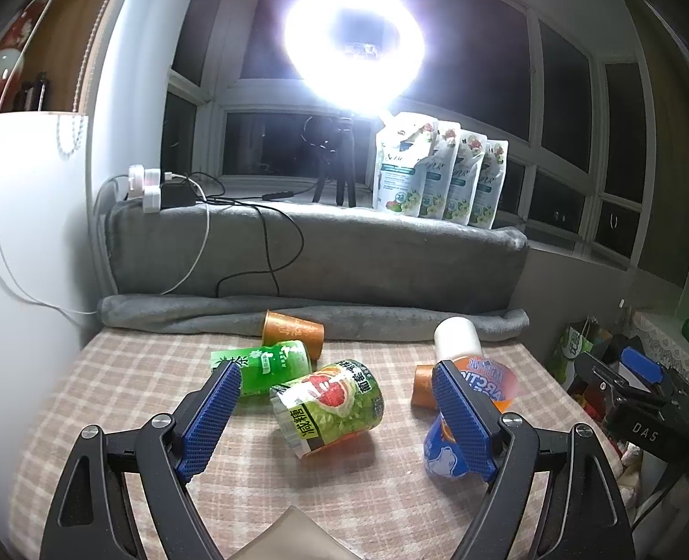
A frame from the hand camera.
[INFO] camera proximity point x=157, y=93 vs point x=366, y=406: Point x=366, y=406
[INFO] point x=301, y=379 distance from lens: 10.3 inches
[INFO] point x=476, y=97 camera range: 41.2 inches
